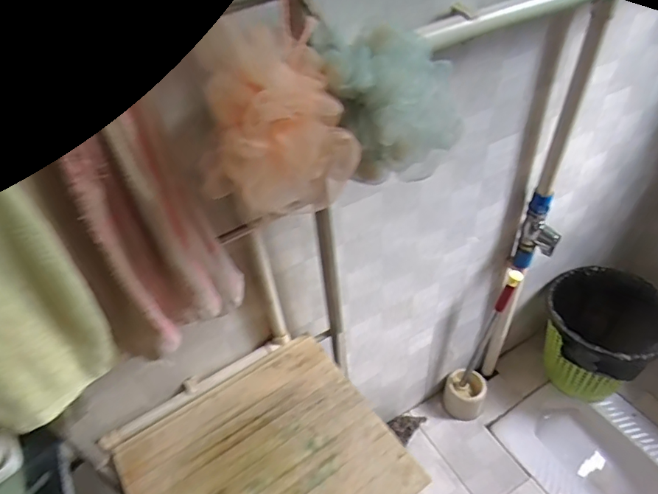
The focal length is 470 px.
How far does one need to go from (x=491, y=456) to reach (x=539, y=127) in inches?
34.48

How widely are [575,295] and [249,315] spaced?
38.11 inches

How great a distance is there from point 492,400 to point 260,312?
2.839 ft

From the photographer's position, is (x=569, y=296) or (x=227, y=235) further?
(x=569, y=296)

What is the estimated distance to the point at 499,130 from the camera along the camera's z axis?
835mm

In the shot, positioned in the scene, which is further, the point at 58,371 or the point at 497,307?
the point at 497,307

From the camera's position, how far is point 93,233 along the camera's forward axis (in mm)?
438

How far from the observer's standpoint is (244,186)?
424 mm

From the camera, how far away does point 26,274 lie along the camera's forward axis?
435 mm

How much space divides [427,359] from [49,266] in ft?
3.318

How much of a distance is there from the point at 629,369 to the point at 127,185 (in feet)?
3.986

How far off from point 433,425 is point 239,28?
1.215 m

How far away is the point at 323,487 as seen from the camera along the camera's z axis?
2.134ft

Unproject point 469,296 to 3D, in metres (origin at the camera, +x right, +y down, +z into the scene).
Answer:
(0.347, 0.123, 1.171)

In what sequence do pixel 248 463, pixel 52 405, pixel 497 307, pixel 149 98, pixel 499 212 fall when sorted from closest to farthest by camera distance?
1. pixel 149 98
2. pixel 52 405
3. pixel 248 463
4. pixel 499 212
5. pixel 497 307

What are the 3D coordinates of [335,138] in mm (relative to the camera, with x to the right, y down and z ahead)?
(6, -97, 427)

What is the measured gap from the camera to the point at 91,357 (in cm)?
51.9

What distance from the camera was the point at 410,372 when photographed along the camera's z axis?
4.133ft

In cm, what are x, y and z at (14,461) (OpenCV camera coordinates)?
(-39.2, 26.8, 59.1)

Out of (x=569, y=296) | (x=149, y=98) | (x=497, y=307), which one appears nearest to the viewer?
(x=149, y=98)

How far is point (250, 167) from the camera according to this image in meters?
0.417

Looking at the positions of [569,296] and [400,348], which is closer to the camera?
[400,348]

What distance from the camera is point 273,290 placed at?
0.737m
